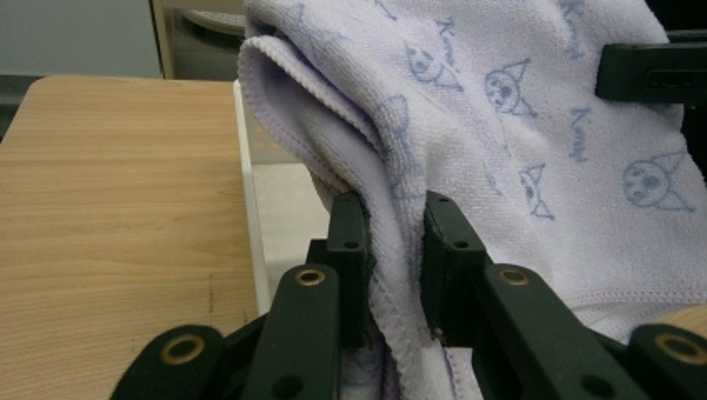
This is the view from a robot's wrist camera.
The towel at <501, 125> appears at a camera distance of 16.6cm.
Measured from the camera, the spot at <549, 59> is 16.7cm away.
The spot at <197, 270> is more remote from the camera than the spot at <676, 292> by 9.7cm.
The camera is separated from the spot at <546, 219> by 16.5cm.
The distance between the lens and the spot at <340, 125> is 9.8cm.
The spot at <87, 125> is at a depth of 32.8cm.
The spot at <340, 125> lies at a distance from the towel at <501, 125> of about 10.0cm.
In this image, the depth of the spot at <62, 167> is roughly 28.9cm.
